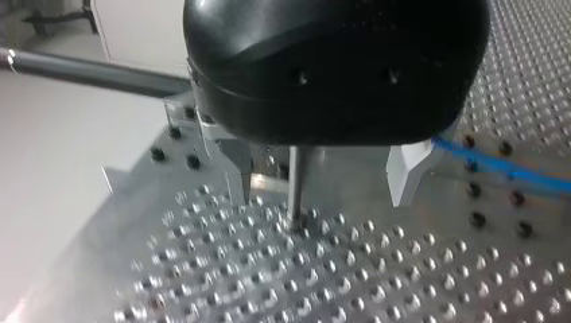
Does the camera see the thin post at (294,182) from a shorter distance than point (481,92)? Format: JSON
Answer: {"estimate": true}
